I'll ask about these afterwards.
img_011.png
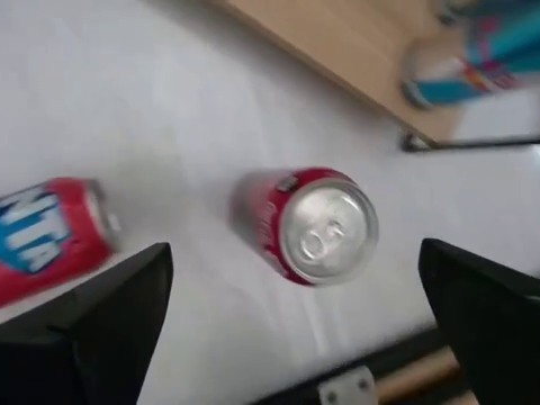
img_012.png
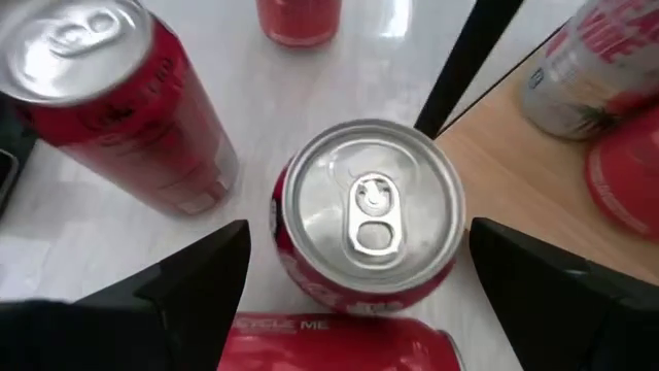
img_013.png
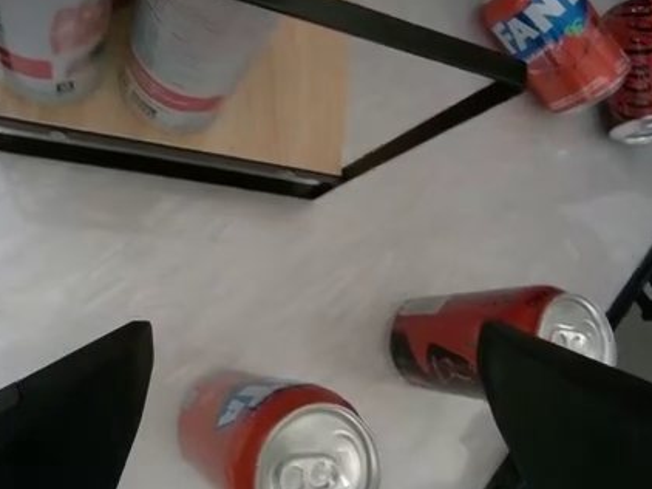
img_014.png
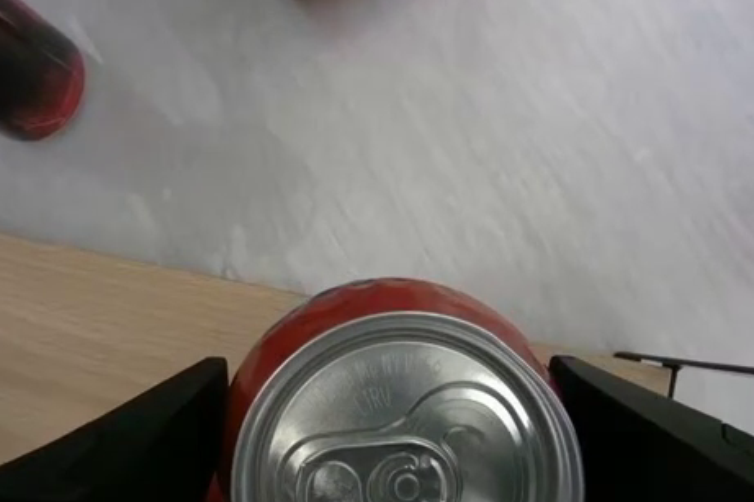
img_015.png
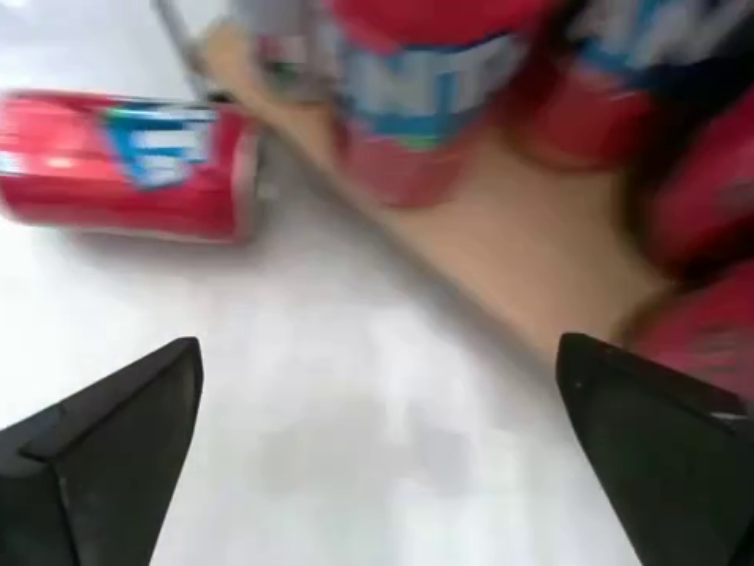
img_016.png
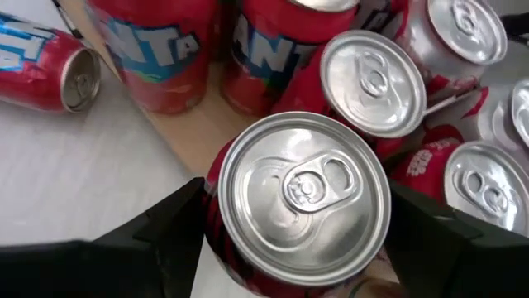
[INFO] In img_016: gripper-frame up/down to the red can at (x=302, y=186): Up: 1.6 cm.
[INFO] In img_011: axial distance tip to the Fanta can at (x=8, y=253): 8.3 cm.
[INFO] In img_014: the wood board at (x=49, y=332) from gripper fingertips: 18.5 cm.
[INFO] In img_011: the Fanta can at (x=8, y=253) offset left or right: Left: 15.0 cm.
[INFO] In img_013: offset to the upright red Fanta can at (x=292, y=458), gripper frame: Left: 0.0 cm / down: 7.9 cm / forward: 5.2 cm.
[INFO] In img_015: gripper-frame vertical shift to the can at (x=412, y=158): Up: 3.5 cm.
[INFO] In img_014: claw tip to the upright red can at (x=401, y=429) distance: 2.8 cm.
